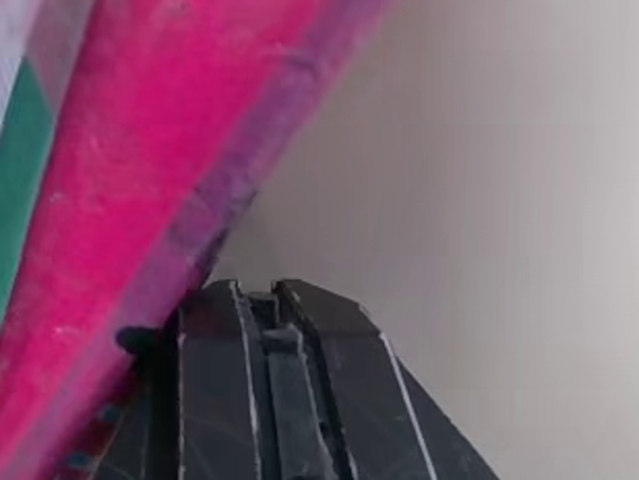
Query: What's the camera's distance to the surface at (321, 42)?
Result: 7.5 cm from the camera.
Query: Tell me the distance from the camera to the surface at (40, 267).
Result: It's 7.1 cm away.
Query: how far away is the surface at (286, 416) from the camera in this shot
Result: Around 6.6 cm.
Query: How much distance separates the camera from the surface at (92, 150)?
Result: The camera is 7.2 cm from the surface at (92, 150).
